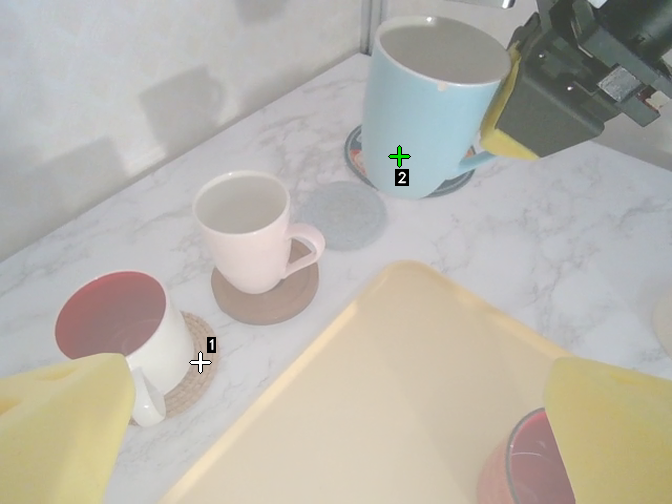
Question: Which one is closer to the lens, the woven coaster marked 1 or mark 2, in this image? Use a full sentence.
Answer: The woven coaster marked 1 and mark 2 differ in depth, and the closer of them is mark 2.

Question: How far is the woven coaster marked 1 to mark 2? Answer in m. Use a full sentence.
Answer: The real-world distance between the woven coaster marked 1 and mark 2 is approximately 0.248 m.

